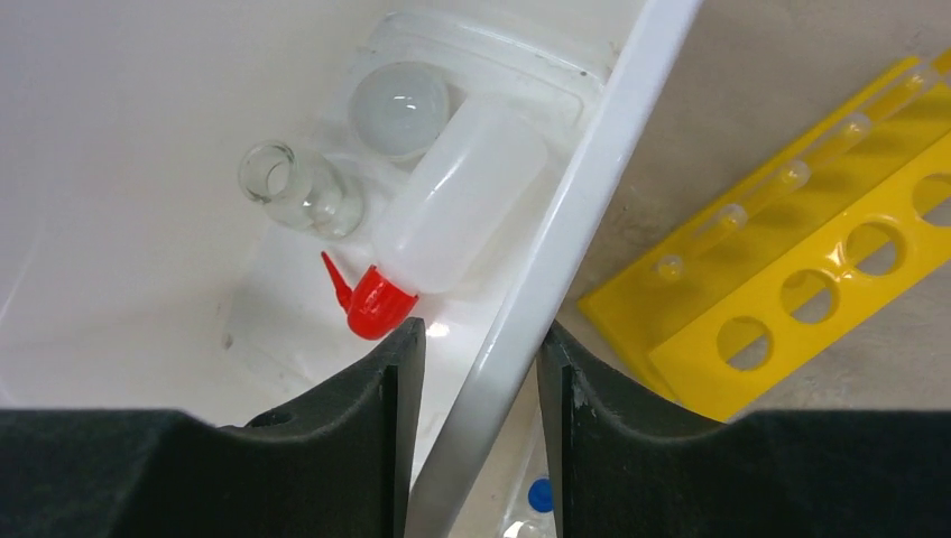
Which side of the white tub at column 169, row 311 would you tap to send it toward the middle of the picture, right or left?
left
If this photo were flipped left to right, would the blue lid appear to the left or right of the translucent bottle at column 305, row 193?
left
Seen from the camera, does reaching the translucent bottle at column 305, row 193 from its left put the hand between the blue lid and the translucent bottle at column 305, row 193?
no
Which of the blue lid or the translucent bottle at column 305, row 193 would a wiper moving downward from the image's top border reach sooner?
the translucent bottle
